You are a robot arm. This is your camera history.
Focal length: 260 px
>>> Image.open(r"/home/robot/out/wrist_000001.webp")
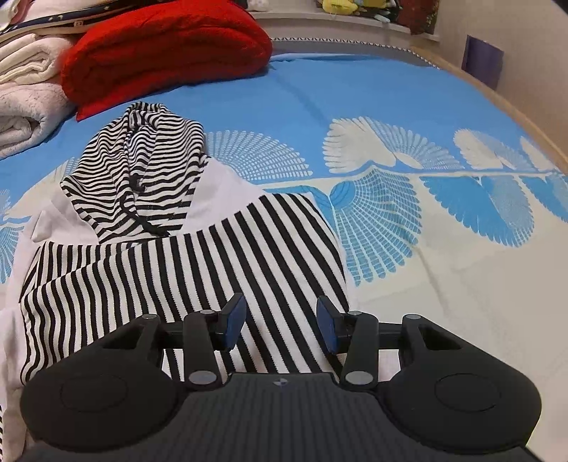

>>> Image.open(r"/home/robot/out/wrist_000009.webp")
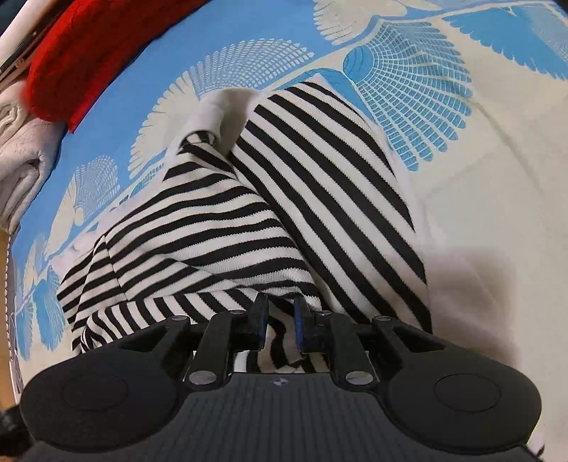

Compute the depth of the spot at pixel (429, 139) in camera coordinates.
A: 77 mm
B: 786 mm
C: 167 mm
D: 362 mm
C
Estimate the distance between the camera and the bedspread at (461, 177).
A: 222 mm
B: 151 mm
B
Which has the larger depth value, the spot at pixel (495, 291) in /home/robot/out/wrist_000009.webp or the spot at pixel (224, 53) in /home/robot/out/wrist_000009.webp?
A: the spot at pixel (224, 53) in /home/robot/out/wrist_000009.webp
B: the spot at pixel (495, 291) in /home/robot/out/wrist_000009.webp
A
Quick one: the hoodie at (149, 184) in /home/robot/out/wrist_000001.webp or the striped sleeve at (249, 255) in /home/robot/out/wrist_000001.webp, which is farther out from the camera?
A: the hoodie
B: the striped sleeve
A
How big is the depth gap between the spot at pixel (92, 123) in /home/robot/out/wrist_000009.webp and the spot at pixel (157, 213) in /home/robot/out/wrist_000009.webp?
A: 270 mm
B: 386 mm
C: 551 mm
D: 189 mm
A
